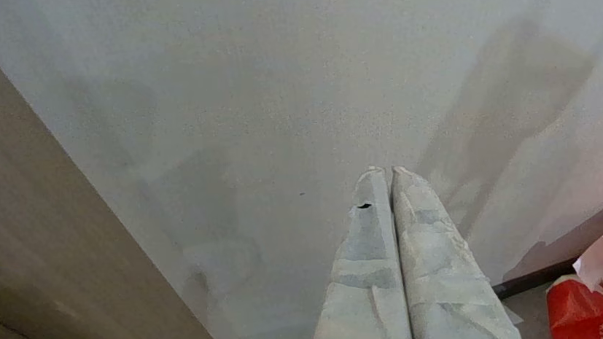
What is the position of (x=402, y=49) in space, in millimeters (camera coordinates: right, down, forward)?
(68, -79, 319)

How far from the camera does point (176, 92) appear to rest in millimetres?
295

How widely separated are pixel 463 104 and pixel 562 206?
11.77 inches

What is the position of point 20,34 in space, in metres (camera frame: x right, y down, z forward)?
(-0.135, -0.064, 0.248)

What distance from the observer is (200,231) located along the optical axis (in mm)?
397

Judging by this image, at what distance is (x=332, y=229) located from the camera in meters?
0.453

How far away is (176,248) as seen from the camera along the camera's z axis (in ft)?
1.327

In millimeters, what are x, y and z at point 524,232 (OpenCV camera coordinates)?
(294, 82, 597)

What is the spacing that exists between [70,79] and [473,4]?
0.801ft

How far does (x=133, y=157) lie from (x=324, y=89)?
133 millimetres

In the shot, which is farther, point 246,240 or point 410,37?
point 246,240

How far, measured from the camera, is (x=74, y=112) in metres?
0.286

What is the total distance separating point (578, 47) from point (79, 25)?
346 millimetres

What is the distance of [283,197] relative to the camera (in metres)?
0.394

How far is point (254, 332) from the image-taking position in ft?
1.862

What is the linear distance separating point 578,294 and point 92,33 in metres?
0.706

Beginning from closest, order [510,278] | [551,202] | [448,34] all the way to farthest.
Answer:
[448,34]
[551,202]
[510,278]

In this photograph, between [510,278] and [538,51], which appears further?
[510,278]

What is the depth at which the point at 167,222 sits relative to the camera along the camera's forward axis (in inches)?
14.87

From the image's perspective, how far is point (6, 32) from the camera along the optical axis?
0.246 m

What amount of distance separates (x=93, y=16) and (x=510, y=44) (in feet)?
0.883

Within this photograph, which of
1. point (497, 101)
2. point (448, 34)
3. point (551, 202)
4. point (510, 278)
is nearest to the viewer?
point (448, 34)
